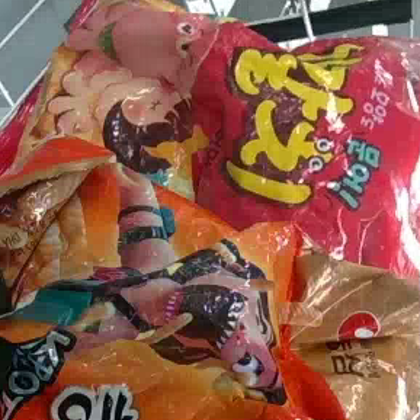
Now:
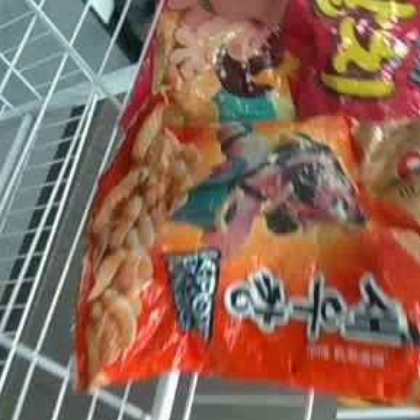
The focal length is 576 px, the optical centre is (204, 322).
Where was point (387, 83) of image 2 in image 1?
[301, 189]
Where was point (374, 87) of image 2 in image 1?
[285, 191]
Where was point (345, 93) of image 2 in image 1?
[249, 191]
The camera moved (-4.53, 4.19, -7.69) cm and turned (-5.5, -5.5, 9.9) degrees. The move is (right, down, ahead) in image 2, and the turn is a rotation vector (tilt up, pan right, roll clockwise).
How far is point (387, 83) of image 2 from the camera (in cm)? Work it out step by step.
Match in image 1: (301, 189)
Lens distortion: small
Corrected for the turn = (301, 189) rotated by (5.5, 5.5, -9.9) degrees = (332, 106)
Shift in x = 332 − 387 = -55 px
Pixels from centre = 332 − 204 = 128 px
Depth = (focal length × move right − pixels from centre × move ahead) / shift = (576 × (-4.53) − 128 × (-7.69)) / (-55) = (-2609.28 − (-984.32)) / (-55) = -1624.96 / (-55) = 29.5 cm
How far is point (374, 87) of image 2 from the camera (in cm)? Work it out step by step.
Match in image 1: (285, 191)
Lens distortion: small
Corrected for the turn = (285, 191) rotated by (5.5, 5.5, -9.9) degrees = (315, 111)
Shift in x = 315 − 374 = -59 px
Pixels from centre = 315 − 204 = 111 px
Depth = (focal length × move right − pixels from centre × move ahead) / shift = (576 × (-4.53) − 111 × (-7.69)) / (-59) = (-2609.28 − (-853.59)) / (-59) = -1755.69 / (-59) = 29.8 cm
